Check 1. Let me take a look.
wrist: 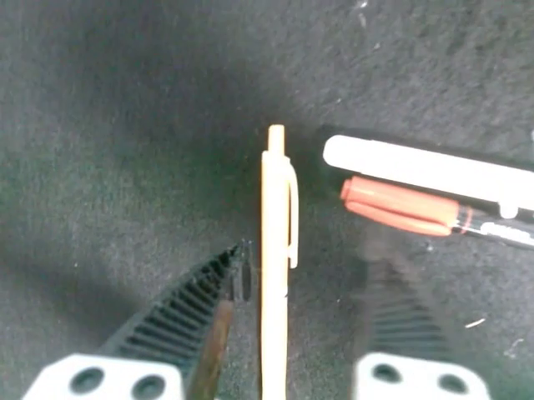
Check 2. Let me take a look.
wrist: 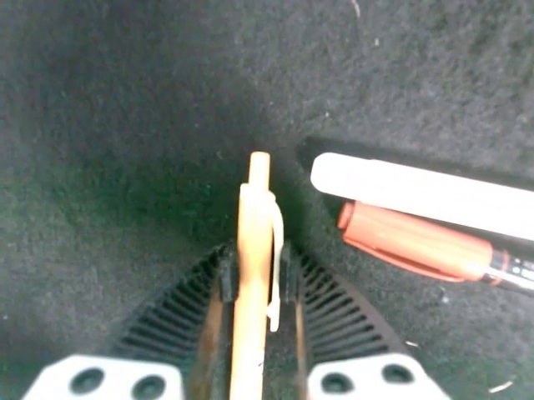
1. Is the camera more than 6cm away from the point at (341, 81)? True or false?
true
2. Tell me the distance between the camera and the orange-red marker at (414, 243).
11.1cm from the camera.
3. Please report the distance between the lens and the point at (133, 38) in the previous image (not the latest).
The point at (133, 38) in the previous image (not the latest) sits about 16.0cm away.
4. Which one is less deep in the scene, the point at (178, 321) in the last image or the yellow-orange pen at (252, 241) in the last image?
I'd say the point at (178, 321) in the last image.
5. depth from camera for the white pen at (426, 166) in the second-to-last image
14.2cm, roughly.
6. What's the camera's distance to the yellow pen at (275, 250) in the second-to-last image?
15.4cm.
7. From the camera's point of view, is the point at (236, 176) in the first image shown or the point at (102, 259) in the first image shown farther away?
Farther: the point at (102, 259) in the first image shown
